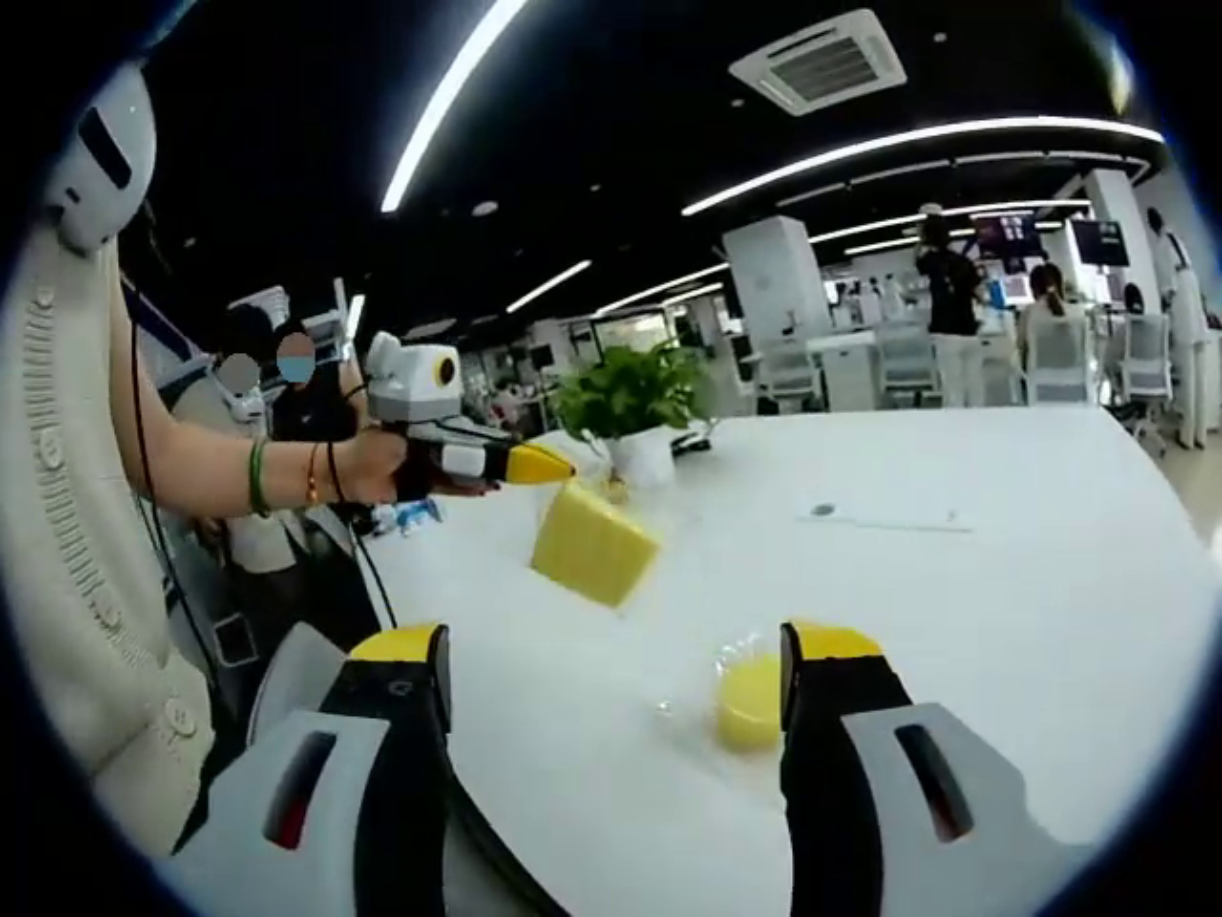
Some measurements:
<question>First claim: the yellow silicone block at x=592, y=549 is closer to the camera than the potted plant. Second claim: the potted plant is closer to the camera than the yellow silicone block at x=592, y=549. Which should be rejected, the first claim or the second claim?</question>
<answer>the second claim</answer>
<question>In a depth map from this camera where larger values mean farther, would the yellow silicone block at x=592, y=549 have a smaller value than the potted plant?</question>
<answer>yes</answer>
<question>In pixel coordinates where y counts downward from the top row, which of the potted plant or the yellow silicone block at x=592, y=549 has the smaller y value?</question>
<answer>the potted plant</answer>
